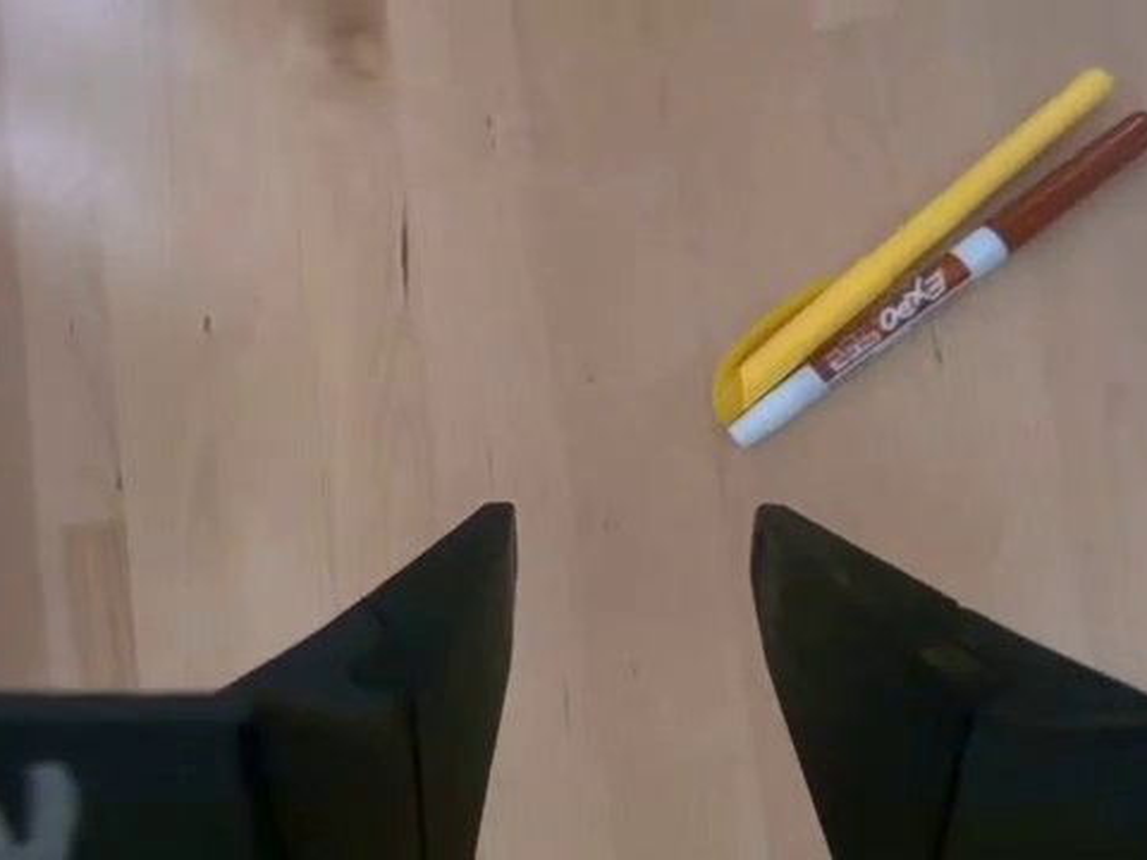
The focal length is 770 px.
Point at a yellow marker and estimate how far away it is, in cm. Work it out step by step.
Position in the image: (816, 314)
Endpoints: (715, 400), (1095, 70)
Apparent size = sqrt((1095 - 715)^2 + (400 - 70)^2) = 503 px
Actual size: about 13.5 cm
Distance = focal length * actual size / apparent size = 770 * 13.5 / 503 = 20.7 cm
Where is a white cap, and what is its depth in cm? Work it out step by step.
Position in the image: (801, 390)
Endpoints: (734, 440), (818, 377)
Apparent size = sqrt((818 - 734)^2 + (440 - 377)^2) = 105 px
Actual size: about 3.0 cm
Distance = focal length * actual size / apparent size = 770 * 3.0 / 105 = 22.0 cm
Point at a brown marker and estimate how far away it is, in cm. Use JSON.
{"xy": [1114, 151], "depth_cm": 20.4}
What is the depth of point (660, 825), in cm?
23.8
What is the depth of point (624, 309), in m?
0.25
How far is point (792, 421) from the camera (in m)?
0.23
